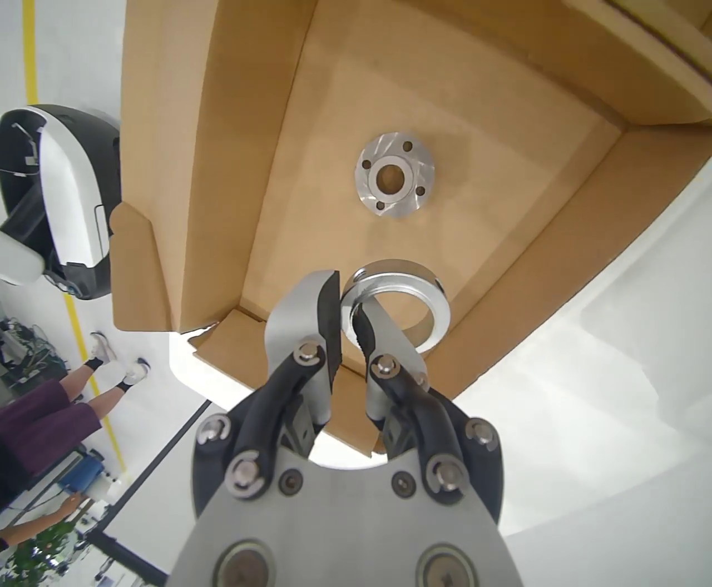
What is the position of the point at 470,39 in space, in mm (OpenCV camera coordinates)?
(70, -146, 141)

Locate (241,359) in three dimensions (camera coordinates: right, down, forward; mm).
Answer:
(-107, 64, 269)

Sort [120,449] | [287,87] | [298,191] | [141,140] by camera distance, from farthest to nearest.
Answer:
[120,449]
[141,140]
[298,191]
[287,87]

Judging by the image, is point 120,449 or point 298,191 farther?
point 120,449

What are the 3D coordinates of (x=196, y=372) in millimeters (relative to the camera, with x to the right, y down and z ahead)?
(-235, 118, 408)

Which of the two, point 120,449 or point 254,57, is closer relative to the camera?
point 254,57

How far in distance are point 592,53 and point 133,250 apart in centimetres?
43.7

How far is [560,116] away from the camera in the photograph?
0.144 meters

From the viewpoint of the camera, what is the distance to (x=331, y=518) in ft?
0.175

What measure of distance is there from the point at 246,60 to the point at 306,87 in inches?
1.76

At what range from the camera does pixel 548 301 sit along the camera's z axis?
0.147 m

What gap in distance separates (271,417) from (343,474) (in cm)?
2.4

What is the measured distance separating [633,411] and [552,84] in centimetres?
28.2

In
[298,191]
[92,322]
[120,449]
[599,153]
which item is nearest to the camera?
[599,153]

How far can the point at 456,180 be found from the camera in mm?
179

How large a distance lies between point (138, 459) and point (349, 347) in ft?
14.806

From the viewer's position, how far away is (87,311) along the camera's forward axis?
1870 mm

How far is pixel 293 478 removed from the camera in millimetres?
62

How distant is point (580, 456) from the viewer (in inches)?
10.60

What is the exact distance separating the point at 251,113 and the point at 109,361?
286.5cm

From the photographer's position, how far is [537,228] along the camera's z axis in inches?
6.99

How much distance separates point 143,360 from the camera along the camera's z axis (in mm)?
1989

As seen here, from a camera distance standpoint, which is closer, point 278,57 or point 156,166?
point 278,57
